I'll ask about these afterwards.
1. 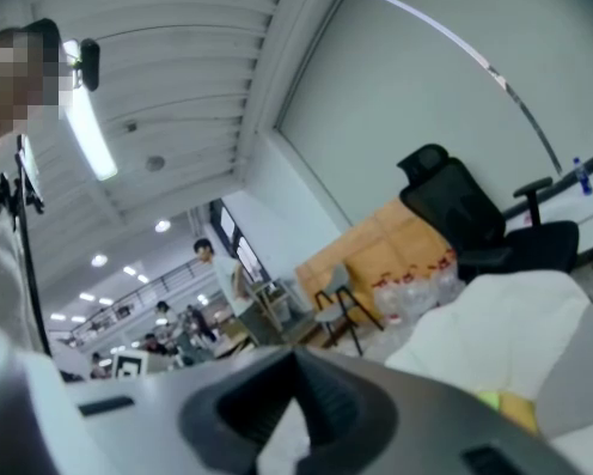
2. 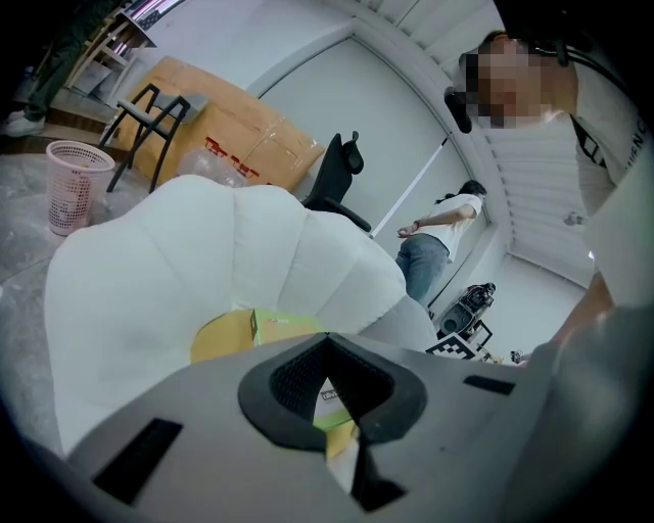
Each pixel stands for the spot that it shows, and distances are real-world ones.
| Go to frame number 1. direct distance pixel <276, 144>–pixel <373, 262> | 5 ft |
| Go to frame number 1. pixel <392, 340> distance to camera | 4 ft |
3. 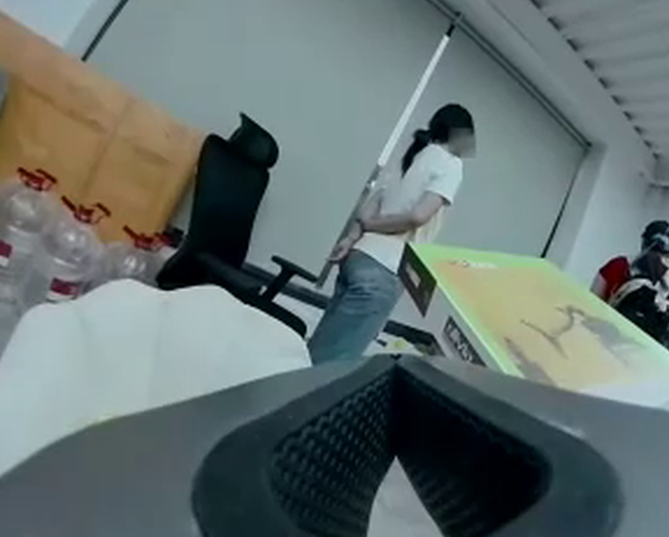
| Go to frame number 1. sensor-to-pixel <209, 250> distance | 6 ft |
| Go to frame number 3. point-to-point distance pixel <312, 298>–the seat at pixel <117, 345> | 4 ft |
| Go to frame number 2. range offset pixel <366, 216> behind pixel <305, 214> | 3 ft |
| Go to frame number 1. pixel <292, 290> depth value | 9 ft |
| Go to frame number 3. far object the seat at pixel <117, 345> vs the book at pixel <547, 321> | The seat |
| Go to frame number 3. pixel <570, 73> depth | 6 ft |
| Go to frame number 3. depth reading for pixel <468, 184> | 7 ft |
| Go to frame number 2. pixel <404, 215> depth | 5 ft |
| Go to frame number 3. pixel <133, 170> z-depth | 5 ft |
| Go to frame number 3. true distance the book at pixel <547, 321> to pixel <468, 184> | 7 ft |
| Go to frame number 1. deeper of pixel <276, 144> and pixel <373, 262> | Pixel <276, 144> |
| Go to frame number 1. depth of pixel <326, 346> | 6 ft |
